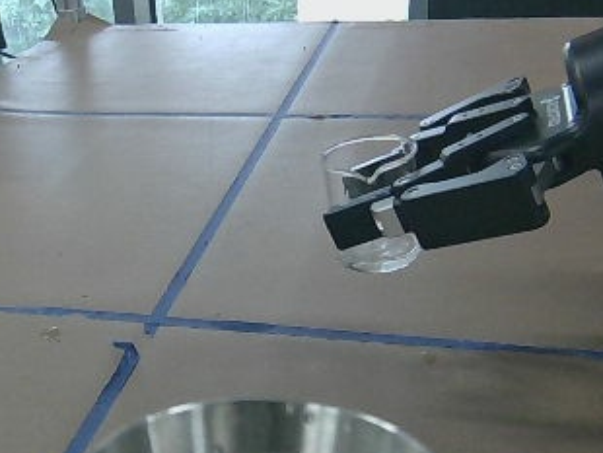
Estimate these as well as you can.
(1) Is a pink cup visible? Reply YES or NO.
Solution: NO.
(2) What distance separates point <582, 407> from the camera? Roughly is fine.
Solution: 48 cm.
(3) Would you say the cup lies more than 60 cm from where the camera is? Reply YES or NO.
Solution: NO.
